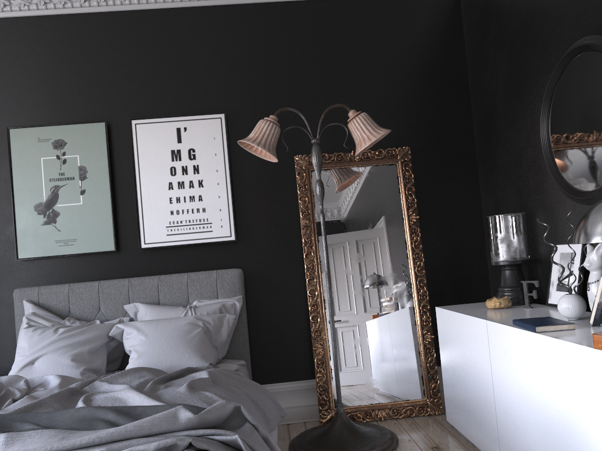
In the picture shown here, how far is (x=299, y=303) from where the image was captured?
443 centimetres

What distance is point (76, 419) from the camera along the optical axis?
90.9 inches

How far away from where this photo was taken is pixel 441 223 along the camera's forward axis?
4558mm

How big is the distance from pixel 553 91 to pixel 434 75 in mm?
1473

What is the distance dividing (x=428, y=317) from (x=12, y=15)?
4204 mm

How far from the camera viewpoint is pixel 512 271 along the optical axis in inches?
145

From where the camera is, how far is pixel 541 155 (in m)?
3.57

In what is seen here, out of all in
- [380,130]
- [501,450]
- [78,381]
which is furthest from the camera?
[380,130]

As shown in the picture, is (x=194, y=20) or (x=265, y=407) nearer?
(x=265, y=407)

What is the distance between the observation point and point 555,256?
11.2 ft

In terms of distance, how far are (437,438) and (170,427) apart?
7.55 feet

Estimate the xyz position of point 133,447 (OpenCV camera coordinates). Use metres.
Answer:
(-0.58, 0.77, 1.84)

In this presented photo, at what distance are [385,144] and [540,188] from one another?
1380 millimetres

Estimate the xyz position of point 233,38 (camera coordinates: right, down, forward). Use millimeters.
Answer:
(-571, -1578, 4553)

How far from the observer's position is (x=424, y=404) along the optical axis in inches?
167

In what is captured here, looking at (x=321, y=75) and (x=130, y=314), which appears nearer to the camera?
(x=130, y=314)

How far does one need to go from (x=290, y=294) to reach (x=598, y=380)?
8.86 ft

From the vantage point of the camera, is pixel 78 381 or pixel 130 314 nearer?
pixel 78 381

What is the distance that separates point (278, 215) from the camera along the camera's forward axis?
447cm

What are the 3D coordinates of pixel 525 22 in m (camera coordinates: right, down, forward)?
(1.51, -1.36, 3.64)

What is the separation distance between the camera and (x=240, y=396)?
2.96 metres

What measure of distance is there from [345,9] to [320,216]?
6.48 feet

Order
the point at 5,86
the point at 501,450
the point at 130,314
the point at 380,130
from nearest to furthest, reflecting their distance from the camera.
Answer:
the point at 501,450, the point at 380,130, the point at 130,314, the point at 5,86
